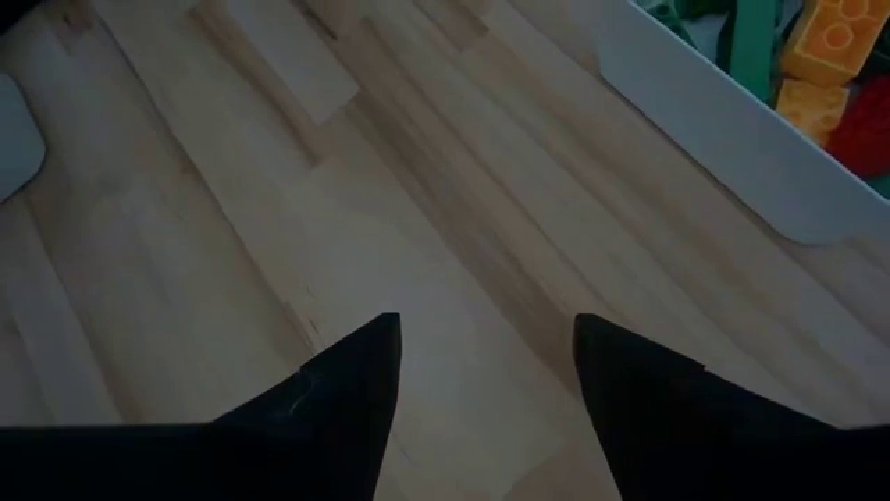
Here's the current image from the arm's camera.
<question>Starting from the middle of the photo, should the arm slide right or left to avoid the red block seen at (860,137)?
(1) right
(2) left</question>
<answer>(2) left</answer>
<question>Where would you grab the long orange-yellow block seen at (811,105), its right or left side, to pull it in toward the middle of the image?
(1) left
(2) right</question>
<answer>(1) left</answer>
<question>Is it true that the red block seen at (860,137) is anywhere but the right half of the image?
(1) no
(2) yes</question>
<answer>(1) no</answer>
